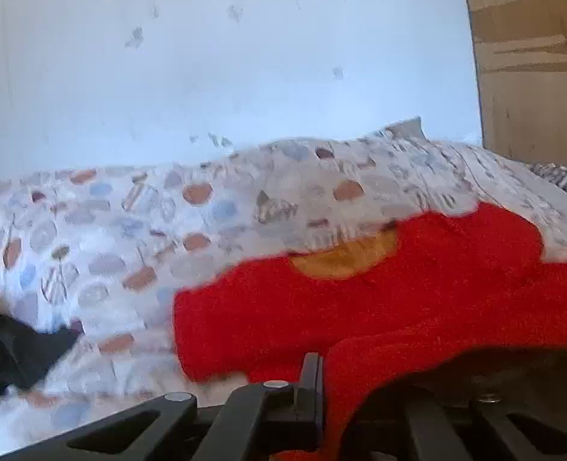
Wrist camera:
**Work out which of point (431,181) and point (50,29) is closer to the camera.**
point (431,181)

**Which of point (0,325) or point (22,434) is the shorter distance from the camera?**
point (22,434)

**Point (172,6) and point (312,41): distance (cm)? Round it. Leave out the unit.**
58

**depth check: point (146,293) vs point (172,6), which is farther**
point (172,6)

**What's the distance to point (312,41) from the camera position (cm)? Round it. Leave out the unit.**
167

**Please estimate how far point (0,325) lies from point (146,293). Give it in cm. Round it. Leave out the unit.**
25

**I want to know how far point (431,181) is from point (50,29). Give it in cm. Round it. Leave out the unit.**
162

